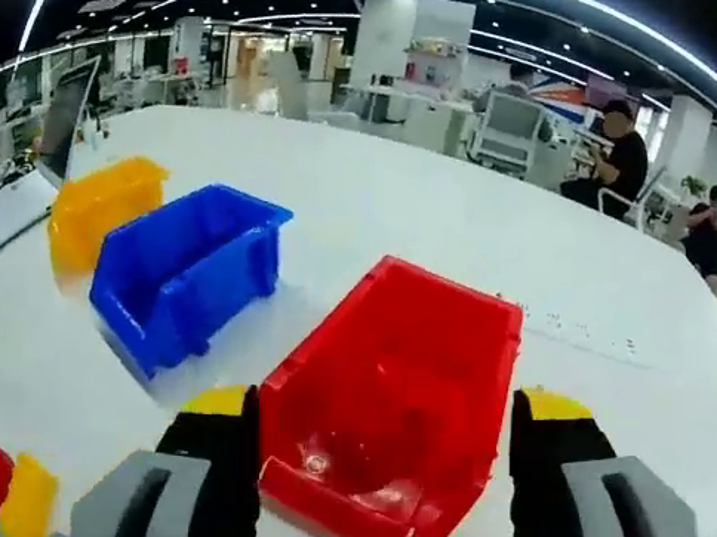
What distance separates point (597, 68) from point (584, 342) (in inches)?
234.53

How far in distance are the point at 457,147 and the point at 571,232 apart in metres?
2.731

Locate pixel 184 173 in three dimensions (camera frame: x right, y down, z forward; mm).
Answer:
(-325, -167, 494)

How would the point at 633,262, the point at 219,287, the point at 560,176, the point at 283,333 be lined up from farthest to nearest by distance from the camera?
the point at 560,176
the point at 633,262
the point at 283,333
the point at 219,287

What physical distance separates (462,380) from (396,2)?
5480mm

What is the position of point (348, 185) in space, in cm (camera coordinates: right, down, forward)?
(-1.7, -14.1, 52.2)

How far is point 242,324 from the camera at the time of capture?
25.6 centimetres

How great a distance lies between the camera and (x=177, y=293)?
0.577 ft

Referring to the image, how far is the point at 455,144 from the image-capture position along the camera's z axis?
2.860m

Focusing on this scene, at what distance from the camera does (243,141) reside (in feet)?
2.225

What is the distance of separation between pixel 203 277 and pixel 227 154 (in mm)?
498

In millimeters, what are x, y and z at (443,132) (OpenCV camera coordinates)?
(777, -1259, 2622)

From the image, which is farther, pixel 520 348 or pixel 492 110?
pixel 492 110

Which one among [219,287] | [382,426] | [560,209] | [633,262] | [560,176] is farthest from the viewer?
[560,176]

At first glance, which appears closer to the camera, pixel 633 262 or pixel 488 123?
pixel 633 262

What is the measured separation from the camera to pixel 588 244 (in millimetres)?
480

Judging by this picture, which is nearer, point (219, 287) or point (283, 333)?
point (219, 287)

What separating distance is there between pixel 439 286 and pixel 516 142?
2.290m

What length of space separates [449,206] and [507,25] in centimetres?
551.7

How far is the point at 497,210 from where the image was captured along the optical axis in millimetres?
531

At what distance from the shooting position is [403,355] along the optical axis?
0.238 m

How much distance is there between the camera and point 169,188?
0.444 meters

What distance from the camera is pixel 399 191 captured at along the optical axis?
20.85 inches
